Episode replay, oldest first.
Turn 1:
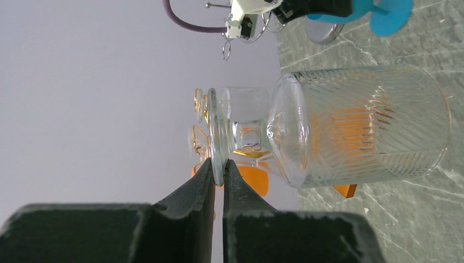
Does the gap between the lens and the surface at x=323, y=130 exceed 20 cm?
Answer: nope
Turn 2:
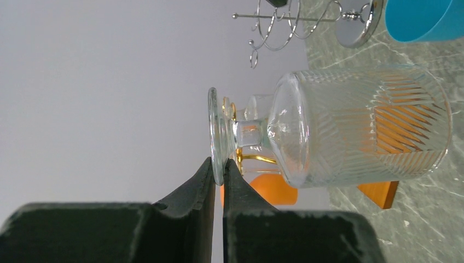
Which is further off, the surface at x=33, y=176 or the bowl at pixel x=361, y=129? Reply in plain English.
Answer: The surface at x=33, y=176 is the farther one.
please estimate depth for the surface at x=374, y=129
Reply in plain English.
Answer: The surface at x=374, y=129 sits about 10.7 cm away.
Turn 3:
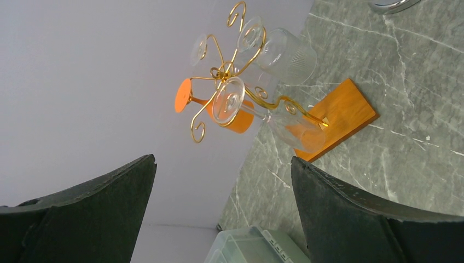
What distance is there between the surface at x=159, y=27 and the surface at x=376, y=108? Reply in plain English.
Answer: That's roughly 53.8 cm.
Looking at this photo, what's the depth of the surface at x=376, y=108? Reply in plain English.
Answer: I'd estimate 50.8 cm.
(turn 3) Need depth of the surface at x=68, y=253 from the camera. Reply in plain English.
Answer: I'd estimate 7.2 cm.
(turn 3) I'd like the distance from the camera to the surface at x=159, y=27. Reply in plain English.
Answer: Looks like 58.0 cm.
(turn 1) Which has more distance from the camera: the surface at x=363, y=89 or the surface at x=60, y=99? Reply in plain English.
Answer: The farther one is the surface at x=60, y=99.
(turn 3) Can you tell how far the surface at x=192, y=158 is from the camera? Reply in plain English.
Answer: It's 74.6 cm away.
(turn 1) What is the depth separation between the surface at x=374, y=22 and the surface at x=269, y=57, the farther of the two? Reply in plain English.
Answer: The surface at x=269, y=57 is farther by 37.8 cm.
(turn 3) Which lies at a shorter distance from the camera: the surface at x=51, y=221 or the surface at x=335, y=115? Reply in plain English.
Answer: The closer one is the surface at x=51, y=221.
